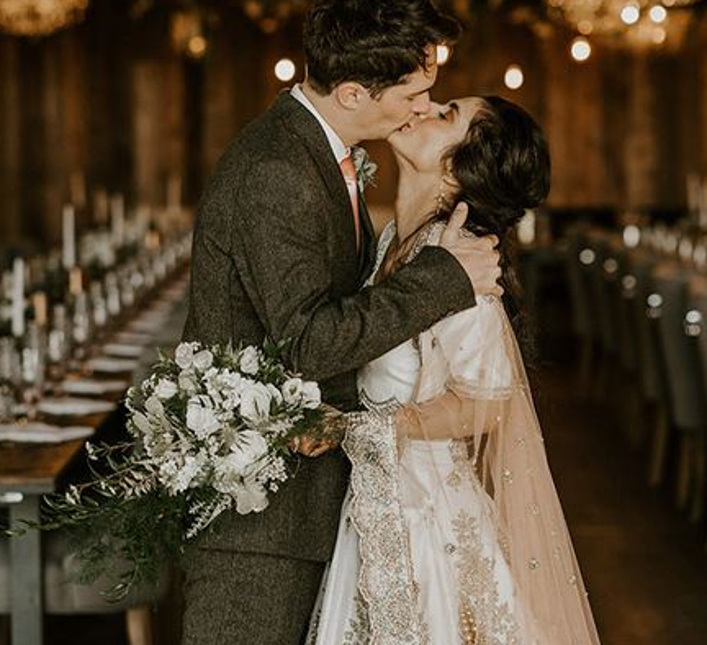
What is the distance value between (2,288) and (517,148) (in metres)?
6.71

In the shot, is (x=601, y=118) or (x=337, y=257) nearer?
(x=337, y=257)

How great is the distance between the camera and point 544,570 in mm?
3469

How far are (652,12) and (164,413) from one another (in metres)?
9.97

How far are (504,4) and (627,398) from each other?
591 centimetres

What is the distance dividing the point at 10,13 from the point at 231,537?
36.9 ft

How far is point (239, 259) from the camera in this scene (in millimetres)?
3270

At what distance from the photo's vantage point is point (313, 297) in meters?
3.21

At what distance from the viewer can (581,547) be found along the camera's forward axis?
7877 mm

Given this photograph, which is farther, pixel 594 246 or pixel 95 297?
pixel 594 246

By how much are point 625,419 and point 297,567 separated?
800 cm

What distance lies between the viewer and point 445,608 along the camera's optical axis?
3.42 meters

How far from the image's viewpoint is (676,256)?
12509mm

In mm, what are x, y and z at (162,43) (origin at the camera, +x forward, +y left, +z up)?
(16745, 1561, 2282)

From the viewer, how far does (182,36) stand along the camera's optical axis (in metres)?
16.3

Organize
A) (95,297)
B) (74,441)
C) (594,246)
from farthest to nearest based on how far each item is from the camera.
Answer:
1. (594,246)
2. (95,297)
3. (74,441)

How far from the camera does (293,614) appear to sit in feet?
11.1

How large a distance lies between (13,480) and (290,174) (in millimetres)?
1865

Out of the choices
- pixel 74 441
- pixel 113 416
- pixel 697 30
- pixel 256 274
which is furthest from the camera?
pixel 697 30

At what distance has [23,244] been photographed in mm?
14399

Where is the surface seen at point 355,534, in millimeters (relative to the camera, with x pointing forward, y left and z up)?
(3439, -4, -360)

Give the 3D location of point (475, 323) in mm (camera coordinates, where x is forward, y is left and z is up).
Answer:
(3385, -203, -1)

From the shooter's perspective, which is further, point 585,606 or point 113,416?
point 113,416
